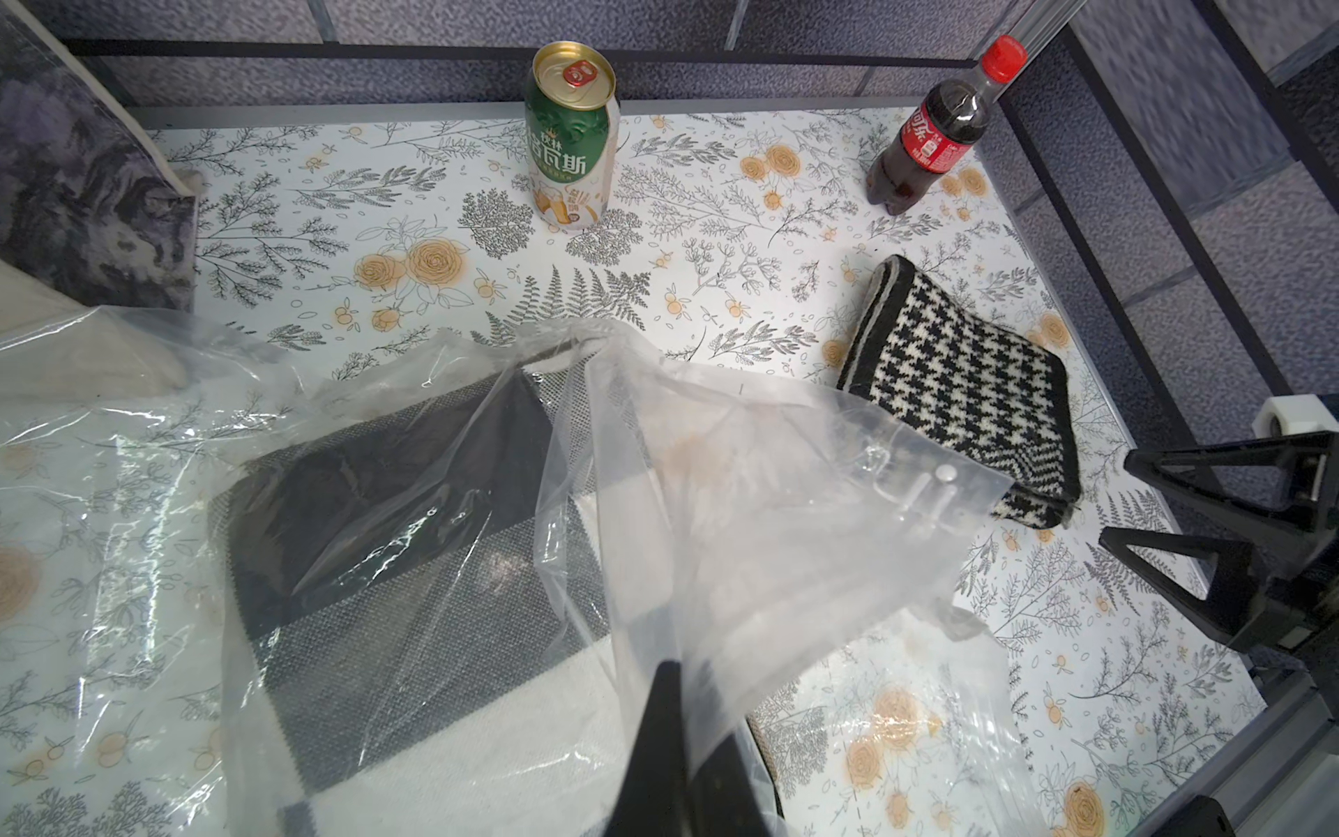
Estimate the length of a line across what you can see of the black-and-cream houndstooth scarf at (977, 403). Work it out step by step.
True size ~ 24.6 cm
Endpoints: (858, 327), (1078, 469)
Size in the image = sqrt((1078 - 858)**2 + (469 - 327)**2) = 262 px
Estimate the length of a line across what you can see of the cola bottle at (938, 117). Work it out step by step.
True size ~ 5.7 cm
Endpoints: (921, 103), (971, 143)
Size in the image = sqrt((971 - 921)**2 + (143 - 103)**2) = 64 px
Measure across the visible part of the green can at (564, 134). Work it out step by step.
True size ~ 6.1 cm
Endpoints: (527, 134), (616, 134)
Size in the image = 616 - 527 = 89 px
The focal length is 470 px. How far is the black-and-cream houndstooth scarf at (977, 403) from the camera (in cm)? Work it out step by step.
Depth = focal length * true size / size in the image = 470 * 24.6 / 262 = 44.1 cm
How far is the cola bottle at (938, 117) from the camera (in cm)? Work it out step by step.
Depth = focal length * true size / size in the image = 470 * 5.7 / 64 = 41.9 cm
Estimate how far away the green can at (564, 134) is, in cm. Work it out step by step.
Depth = focal length * true size / size in the image = 470 * 6.1 / 89 = 32.2 cm
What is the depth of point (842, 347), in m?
0.449
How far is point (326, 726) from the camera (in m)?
0.232
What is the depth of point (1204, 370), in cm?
50.8
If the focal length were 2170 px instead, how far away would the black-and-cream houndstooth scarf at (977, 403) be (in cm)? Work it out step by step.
Depth = focal length * true size / size in the image = 2170 * 24.6 / 262 = 203.7 cm
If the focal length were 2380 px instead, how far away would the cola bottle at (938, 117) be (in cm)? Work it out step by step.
Depth = focal length * true size / size in the image = 2380 * 5.7 / 64 = 212.0 cm
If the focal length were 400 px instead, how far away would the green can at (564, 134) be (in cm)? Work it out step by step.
Depth = focal length * true size / size in the image = 400 * 6.1 / 89 = 27.4 cm
